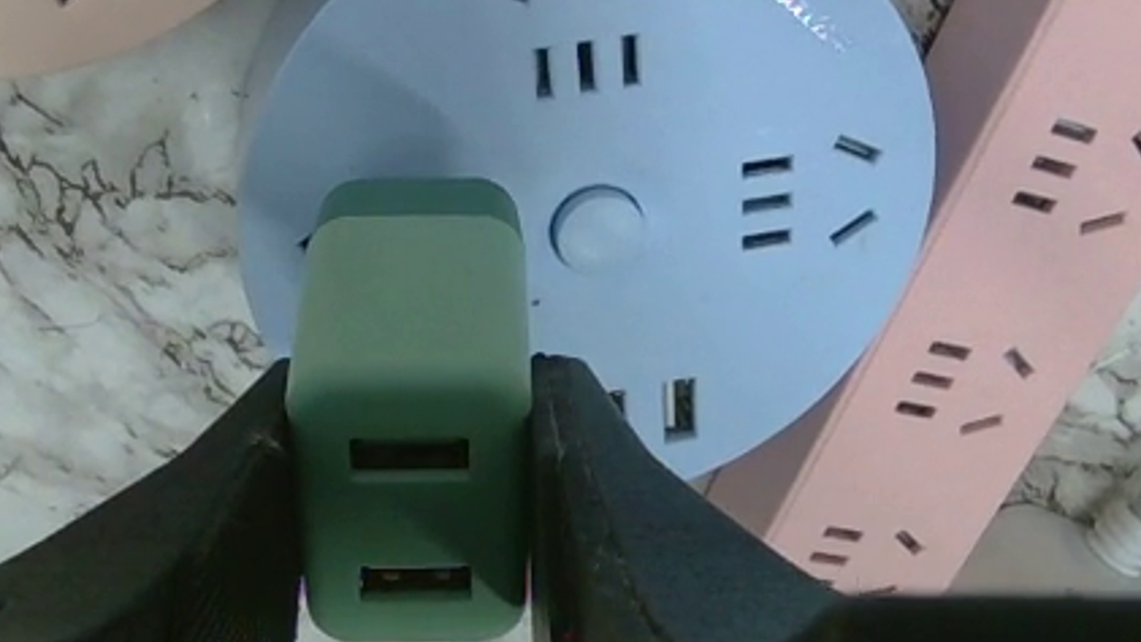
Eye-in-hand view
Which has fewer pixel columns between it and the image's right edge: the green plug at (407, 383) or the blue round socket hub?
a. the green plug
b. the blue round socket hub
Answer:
b.
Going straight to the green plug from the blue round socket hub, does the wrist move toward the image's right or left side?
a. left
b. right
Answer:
a.
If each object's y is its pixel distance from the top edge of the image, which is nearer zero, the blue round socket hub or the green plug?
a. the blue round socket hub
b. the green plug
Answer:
a.
